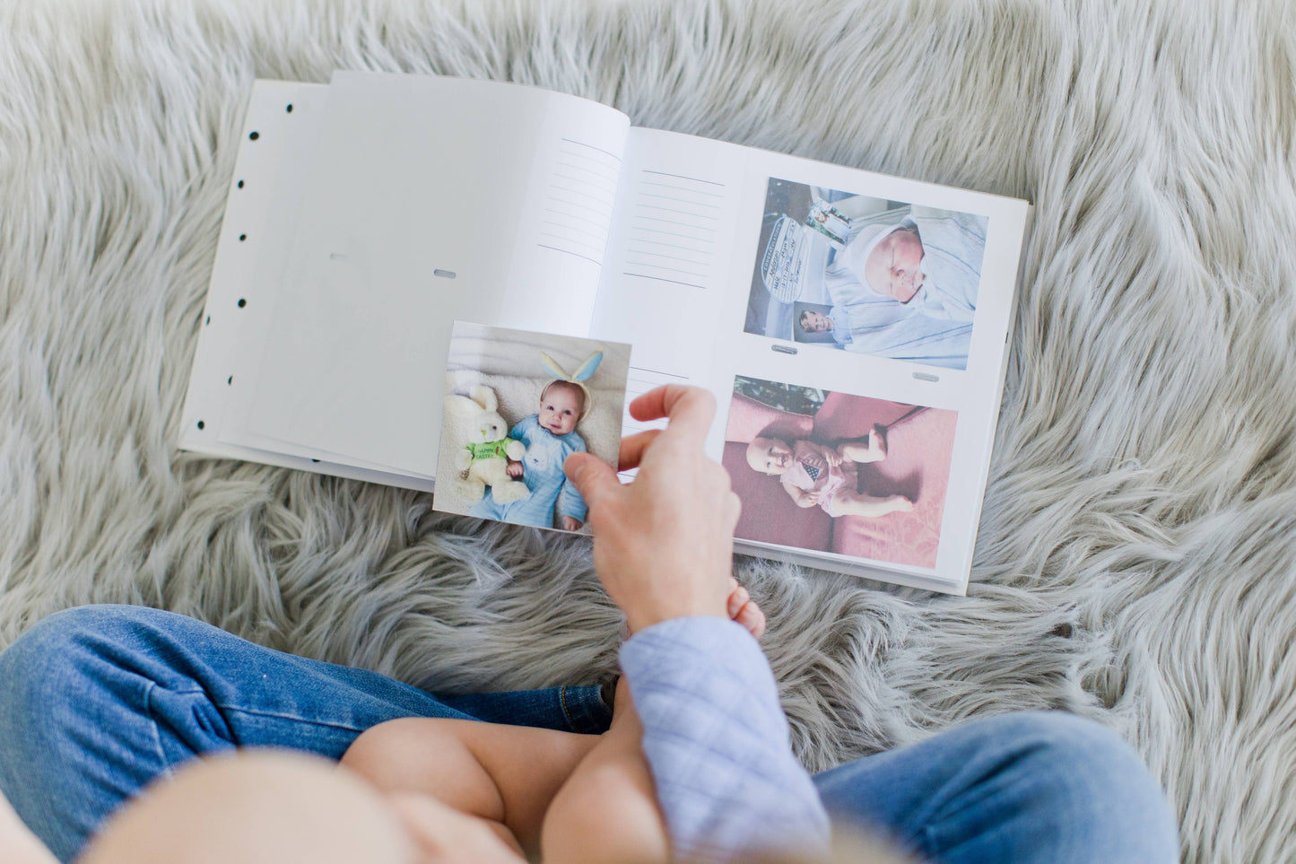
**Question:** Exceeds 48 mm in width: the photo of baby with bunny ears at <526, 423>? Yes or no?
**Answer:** yes

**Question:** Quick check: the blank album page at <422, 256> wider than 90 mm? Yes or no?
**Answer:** yes

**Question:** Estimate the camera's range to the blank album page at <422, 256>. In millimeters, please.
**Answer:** 603 mm

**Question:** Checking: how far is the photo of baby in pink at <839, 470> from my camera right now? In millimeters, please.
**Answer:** 608 mm

